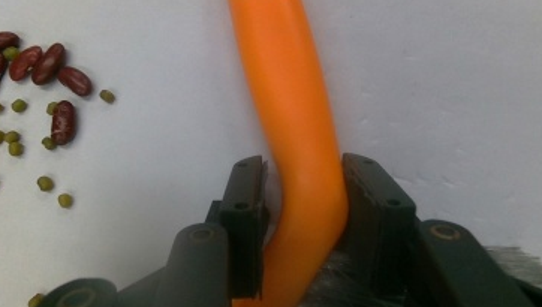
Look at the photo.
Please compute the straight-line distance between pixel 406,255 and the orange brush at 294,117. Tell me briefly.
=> Somewhere around 0.044 metres.
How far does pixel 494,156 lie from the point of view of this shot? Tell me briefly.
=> Looks like 0.108 metres.
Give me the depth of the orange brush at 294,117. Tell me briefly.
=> Estimated at 0.089 metres.
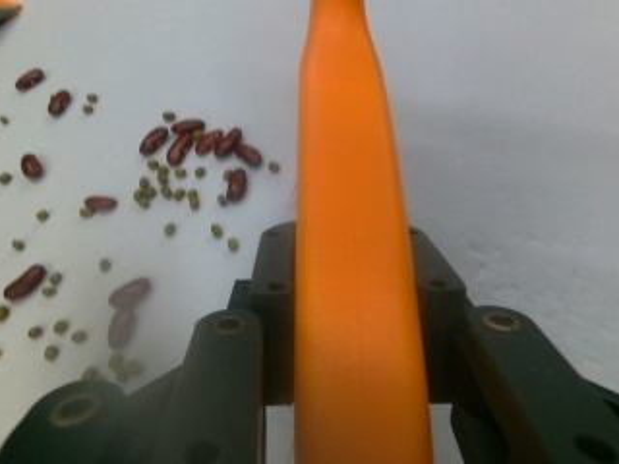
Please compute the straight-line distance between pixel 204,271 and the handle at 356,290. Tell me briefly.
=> Somewhere around 0.104 metres.
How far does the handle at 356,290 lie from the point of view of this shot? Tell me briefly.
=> Looks like 0.072 metres.
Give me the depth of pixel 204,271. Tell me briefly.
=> Estimated at 0.163 metres.
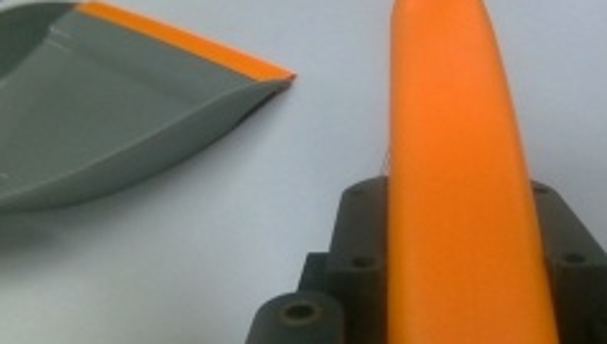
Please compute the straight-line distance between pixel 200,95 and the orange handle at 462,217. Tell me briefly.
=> Somewhere around 0.214 metres.
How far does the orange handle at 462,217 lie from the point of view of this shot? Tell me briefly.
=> Looks like 0.077 metres.
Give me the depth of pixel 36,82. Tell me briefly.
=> Estimated at 0.330 metres.
